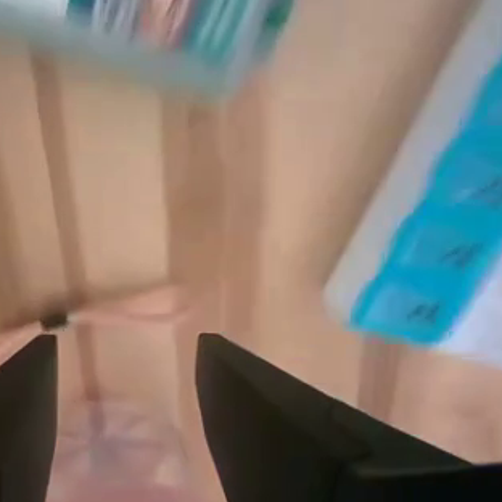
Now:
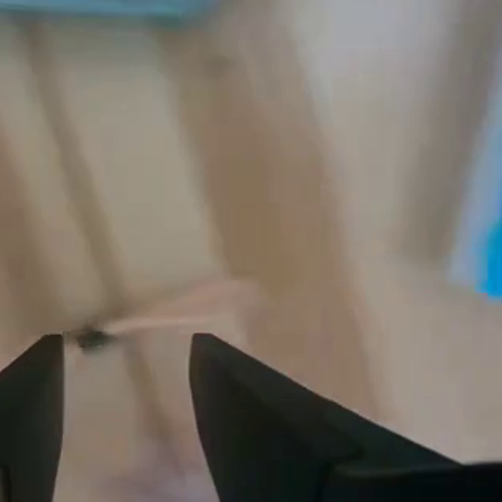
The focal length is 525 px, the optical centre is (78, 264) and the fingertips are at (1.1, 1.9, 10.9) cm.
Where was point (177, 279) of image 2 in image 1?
[130, 282]
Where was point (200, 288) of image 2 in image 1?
[148, 292]
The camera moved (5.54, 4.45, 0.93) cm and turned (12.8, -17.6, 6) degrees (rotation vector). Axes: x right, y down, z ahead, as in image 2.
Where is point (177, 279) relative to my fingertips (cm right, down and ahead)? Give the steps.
In image 1: (130, 282)
Lens distortion: small
Corrected for the turn = (130, 282) rotated by (-12.8, 17.6, -6) degrees = (318, 394)
Parallax in x = 318 - 177 = 141 px
Pixels from centre = 318 - 78 = 240 px
Depth = (focal length * move right - pixels from centre * move ahead) / parallax = (525 * 5.54 - 240 * 0.93) / 141 = (2908.5 - 223.2) / 141 = 2685.3 / 141 = 19.0 cm
Right of the camera = (x - centre x) * depth / focal length = (177 - 78) * 19.0 / 525 = 3.6 cm
Down from the camera = (y - centre y) * depth / focal length = (279 - 264) * 19.0 / 525 = 0.5 cm
From the fingertips = (right, down, depth) - fingertips = (3.6, 0.5, 19.0) - (1.1, 1.9, 10.9) = (2.5, -1.4, 8.1) cm
Between the fingers? no
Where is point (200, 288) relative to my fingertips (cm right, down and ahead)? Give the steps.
In image 1: (148, 292)
Lens distortion: small
Corrected for the turn = (148, 292) rotated by (-12.8, 17.6, -6) degrees = (342, 405)
Parallax in x = 342 - 200 = 142 px
Pixels from centre = 342 - 78 = 264 px
Depth = (focal length * move right - pixels from centre * move ahead) / parallax = (525 * 5.54 - 264 * 0.93) / 142 = (2908.5 - 245.52) / 142 = 2662.98 / 142 = 18.8 cm
Right of the camera = (x - centre x) * depth / focal length = (200 - 78) * 18.8 / 525 = 4.4 cm
Down from the camera = (y - centre y) * depth / focal length = (288 - 264) * 18.8 / 525 = 0.9 cm
From the fingertips = (right, down, depth) - fingertips = (4.4, 0.9, 18.8) - (1.1, 1.9, 10.9) = (3.3, -1.0, 7.9) cm
Between the fingers? no
